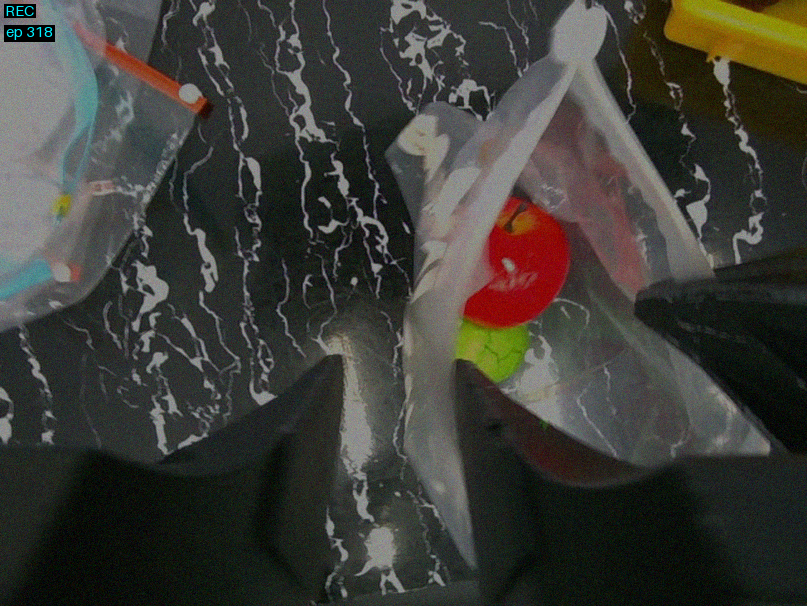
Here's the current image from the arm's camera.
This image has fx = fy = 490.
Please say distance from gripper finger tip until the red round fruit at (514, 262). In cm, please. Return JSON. {"result_cm": 15.8}
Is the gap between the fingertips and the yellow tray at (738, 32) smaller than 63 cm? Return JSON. {"result": true}
